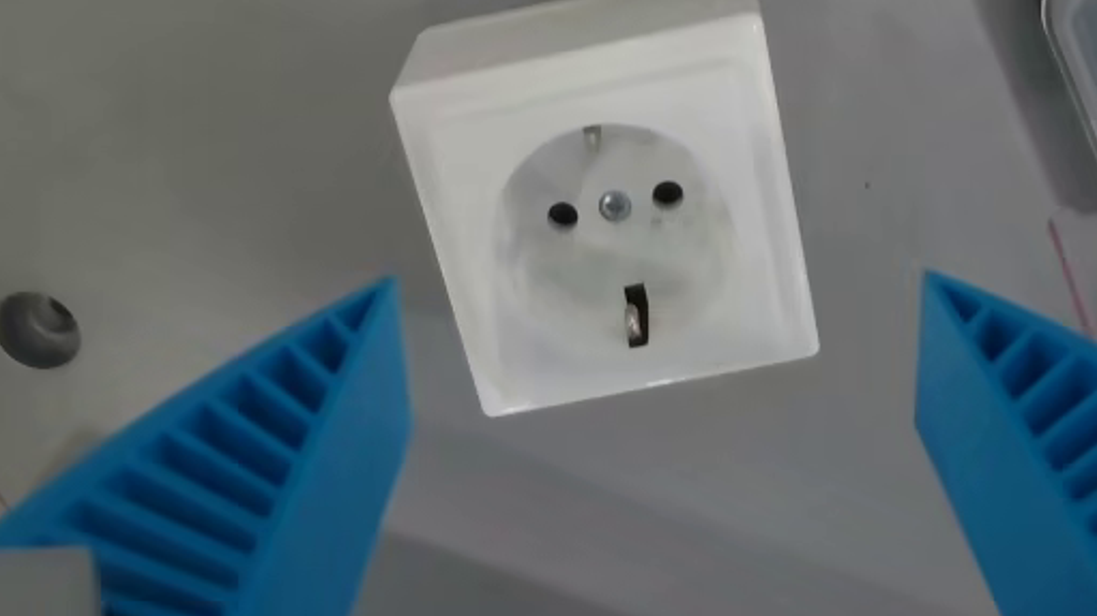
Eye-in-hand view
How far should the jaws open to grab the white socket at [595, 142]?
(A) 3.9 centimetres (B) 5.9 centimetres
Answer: (B)
